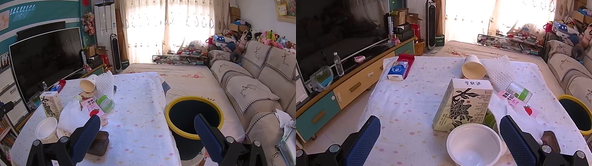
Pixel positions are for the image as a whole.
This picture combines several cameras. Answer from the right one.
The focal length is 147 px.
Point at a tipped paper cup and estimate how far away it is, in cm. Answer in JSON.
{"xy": [473, 68], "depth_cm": 46.0}
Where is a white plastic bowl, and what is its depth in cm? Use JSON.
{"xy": [473, 150], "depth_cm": 25.8}
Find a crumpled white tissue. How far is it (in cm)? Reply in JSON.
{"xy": [501, 106], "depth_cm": 28.2}
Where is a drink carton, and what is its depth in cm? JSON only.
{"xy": [464, 104], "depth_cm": 25.6}
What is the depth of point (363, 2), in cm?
144.9
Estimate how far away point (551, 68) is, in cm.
167.4
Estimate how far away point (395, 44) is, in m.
1.865
